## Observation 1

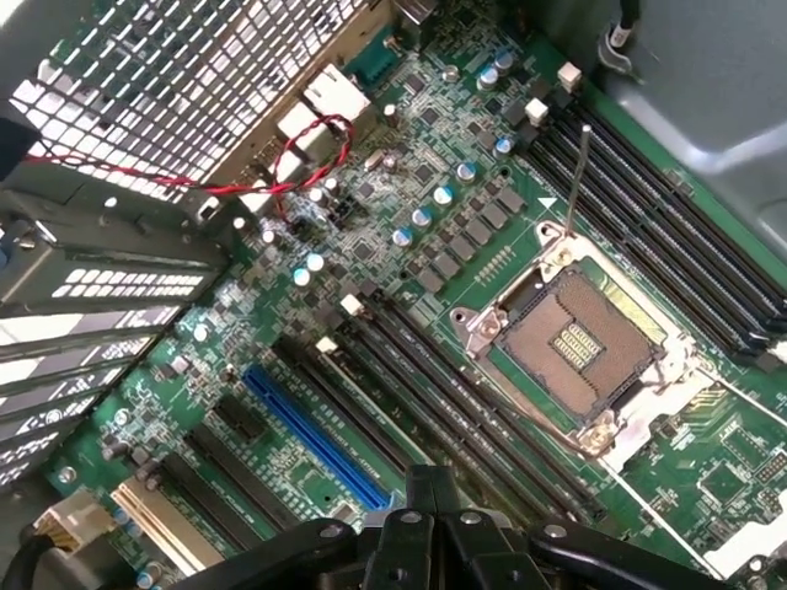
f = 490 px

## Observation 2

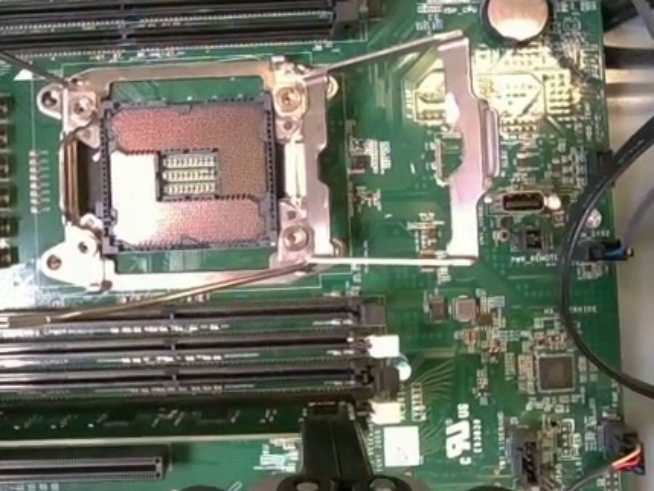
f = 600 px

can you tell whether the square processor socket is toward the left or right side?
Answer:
Left
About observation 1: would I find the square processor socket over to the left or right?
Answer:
Right
